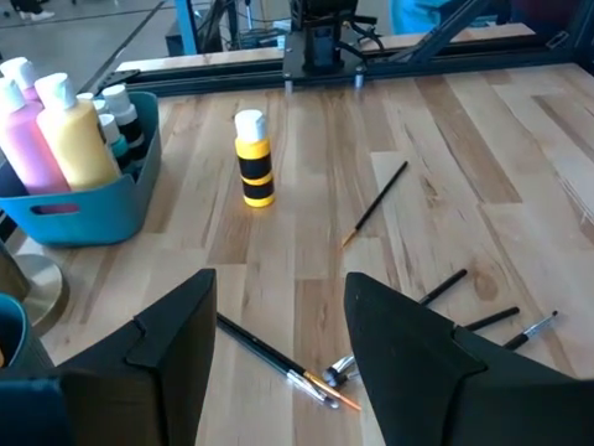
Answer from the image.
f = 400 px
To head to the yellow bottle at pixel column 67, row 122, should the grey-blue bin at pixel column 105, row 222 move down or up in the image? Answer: up
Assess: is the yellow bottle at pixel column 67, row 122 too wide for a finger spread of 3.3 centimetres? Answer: yes
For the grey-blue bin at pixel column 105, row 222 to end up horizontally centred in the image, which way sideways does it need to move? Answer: right
